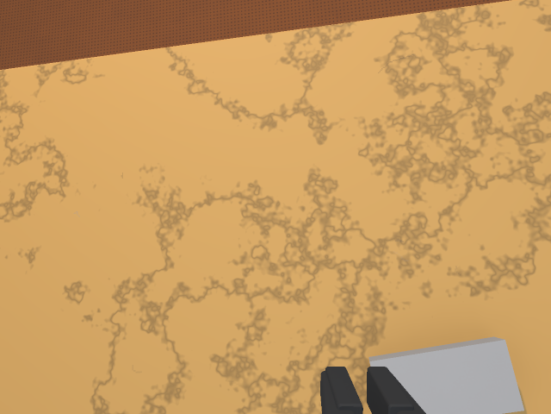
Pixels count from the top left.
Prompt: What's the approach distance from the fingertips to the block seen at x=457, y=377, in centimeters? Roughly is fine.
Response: That'd be 4 centimeters.

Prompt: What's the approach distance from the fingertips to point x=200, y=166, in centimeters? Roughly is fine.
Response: That'd be 10 centimeters.

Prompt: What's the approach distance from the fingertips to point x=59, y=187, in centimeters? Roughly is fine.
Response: That'd be 11 centimeters.

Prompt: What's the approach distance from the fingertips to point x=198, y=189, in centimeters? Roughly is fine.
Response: That'd be 9 centimeters.

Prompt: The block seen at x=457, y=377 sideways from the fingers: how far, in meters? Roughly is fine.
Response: Estimate: 0.05 meters to the right.

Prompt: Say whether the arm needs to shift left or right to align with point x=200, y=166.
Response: Looks like left.

